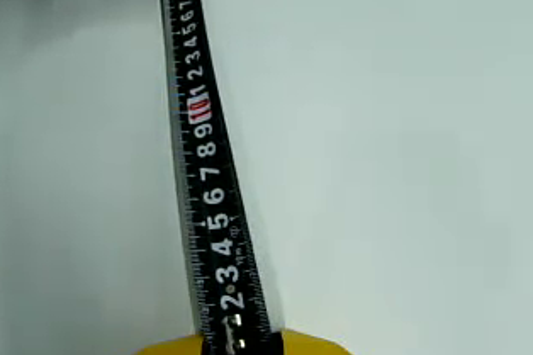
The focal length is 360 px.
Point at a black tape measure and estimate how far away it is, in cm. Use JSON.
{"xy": [226, 287], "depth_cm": 11.4}
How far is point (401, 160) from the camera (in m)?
0.149
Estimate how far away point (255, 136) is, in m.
0.153
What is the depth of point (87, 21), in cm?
18.2
